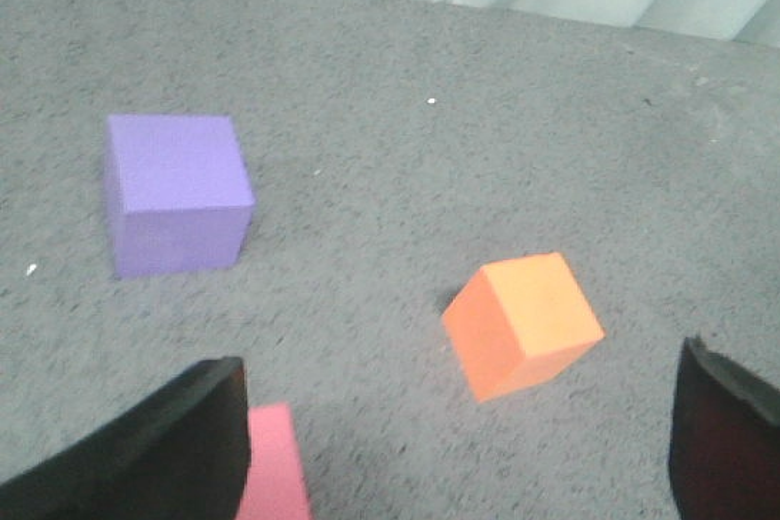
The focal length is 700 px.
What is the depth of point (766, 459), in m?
0.086
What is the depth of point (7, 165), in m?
0.382
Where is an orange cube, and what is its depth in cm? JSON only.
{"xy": [520, 322], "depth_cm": 38.1}
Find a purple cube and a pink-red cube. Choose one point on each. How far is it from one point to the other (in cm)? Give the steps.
Purple cube: pixel (177, 195), depth ≈ 34.5 cm
Pink-red cube: pixel (273, 505), depth ≈ 28.2 cm
Gap in the image plane ≈ 14.3 cm
Depth gap = 34.5 - 28.2 = 6.3 cm
Distance = √(gap in the image plane² + depth gap²) = √(14.3² + 6.3²) = 15.6 cm
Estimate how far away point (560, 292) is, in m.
0.406
